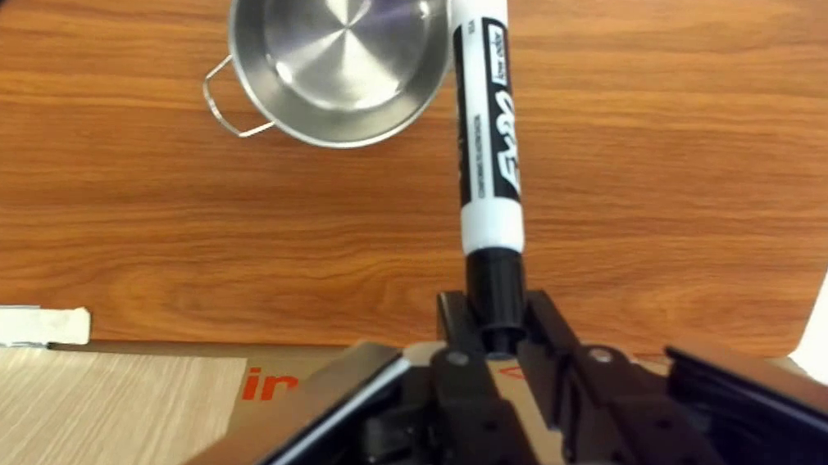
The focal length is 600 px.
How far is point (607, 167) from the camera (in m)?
0.356
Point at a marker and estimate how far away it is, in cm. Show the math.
Pixel: (489, 173)
Opposite edges: (460, 169), (517, 165)
Span in the image = √((517 - 460)² + (169 - 165)²) = 57 px
Physical span ≈ 1.6 cm
Distance from the camera = focal length · physical span / span in the image = 600 · 1.6 / 57 = 16.8 cm
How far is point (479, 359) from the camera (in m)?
0.130
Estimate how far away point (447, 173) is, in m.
0.355
